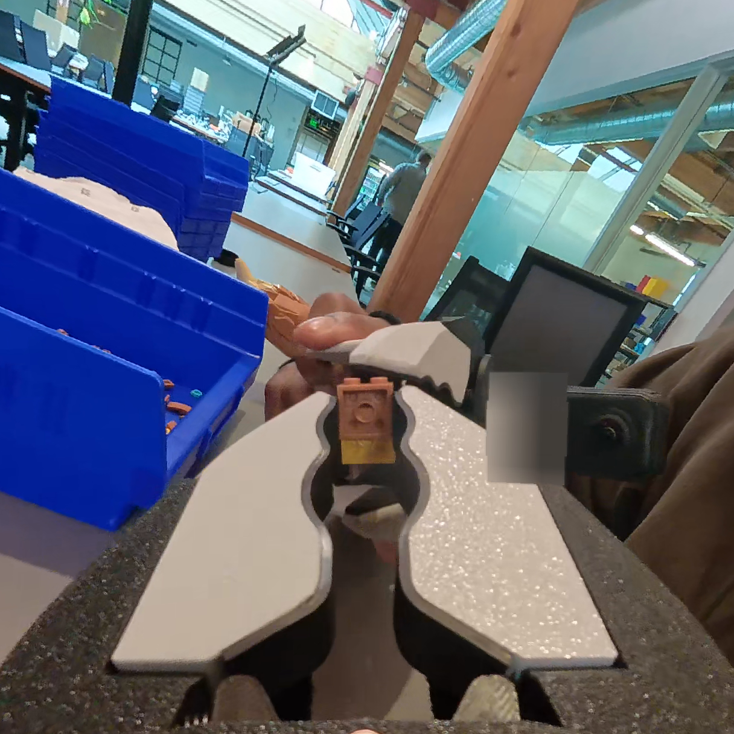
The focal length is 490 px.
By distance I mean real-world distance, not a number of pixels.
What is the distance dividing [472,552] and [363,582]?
0.804 feet

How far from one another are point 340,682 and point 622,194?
3.48 metres

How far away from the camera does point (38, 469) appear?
0.764 ft

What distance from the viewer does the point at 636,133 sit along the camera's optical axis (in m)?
4.49

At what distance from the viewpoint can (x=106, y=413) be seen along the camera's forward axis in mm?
216

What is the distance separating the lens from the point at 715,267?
2197 mm

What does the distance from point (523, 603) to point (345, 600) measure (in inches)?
9.27

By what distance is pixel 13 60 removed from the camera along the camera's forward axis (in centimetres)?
414.3

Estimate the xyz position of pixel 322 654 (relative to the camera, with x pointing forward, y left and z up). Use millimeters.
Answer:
(72, 7, -46)

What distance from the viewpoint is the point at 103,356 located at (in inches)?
8.05

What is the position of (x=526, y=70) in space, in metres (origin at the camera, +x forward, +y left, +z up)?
(1.691, -0.505, 0.919)

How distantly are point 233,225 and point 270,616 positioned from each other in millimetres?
1783

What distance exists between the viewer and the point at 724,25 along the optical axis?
112.72 inches

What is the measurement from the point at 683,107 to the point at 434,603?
11.900ft

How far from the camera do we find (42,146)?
3.038 ft

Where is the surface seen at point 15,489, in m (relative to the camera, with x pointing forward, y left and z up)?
(0.240, 0.178, -0.064)

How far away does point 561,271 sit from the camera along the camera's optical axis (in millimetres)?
972
